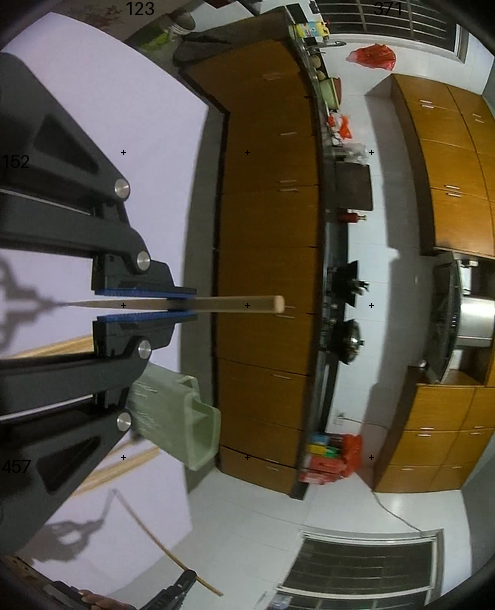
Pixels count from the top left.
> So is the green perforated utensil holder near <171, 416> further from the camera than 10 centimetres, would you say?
Yes
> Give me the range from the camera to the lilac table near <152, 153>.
32 centimetres
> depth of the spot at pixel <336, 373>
184 centimetres
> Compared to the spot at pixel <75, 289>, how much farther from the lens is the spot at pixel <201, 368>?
134 centimetres
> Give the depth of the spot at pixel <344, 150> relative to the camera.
153 centimetres
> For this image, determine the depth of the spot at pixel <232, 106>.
136 centimetres
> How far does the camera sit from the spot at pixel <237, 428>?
163 centimetres
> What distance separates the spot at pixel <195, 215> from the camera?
139 centimetres
